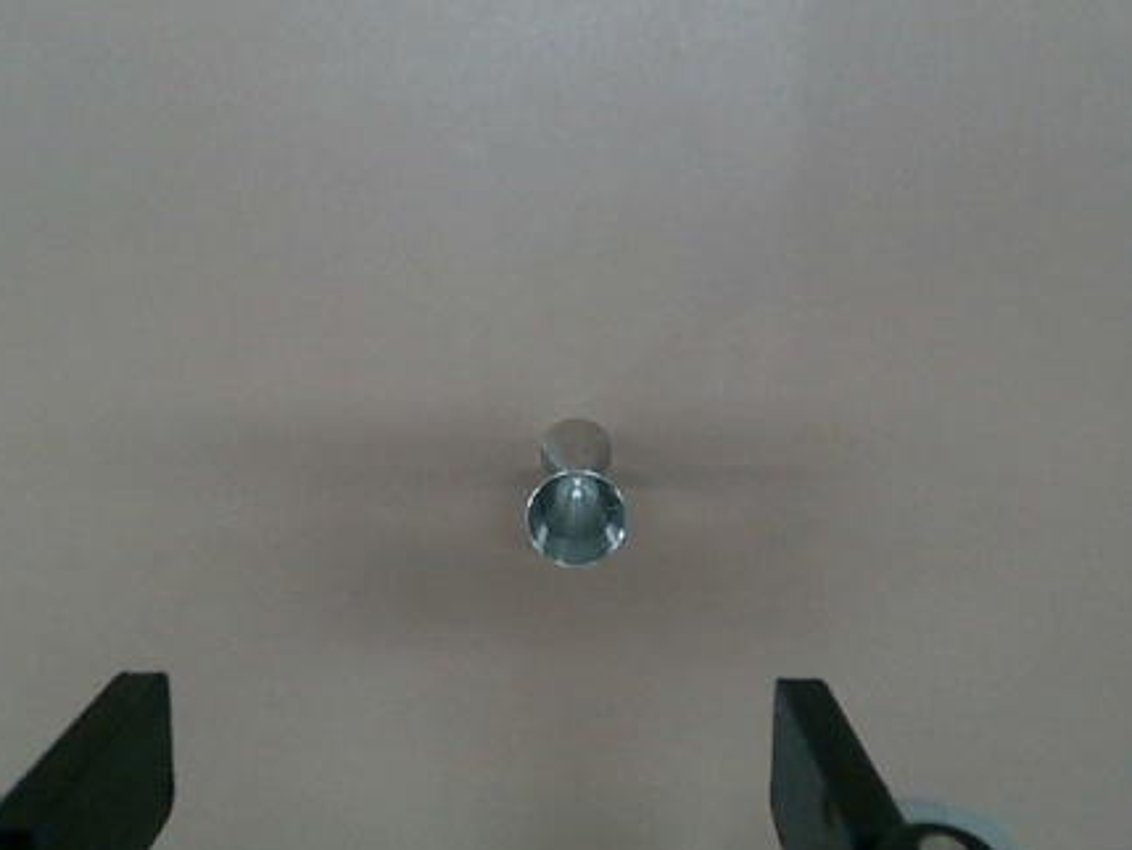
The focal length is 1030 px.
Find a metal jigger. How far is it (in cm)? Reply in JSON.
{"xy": [576, 513], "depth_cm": 49.5}
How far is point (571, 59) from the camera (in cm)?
56.4
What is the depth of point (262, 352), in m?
0.589
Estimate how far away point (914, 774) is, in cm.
62.5
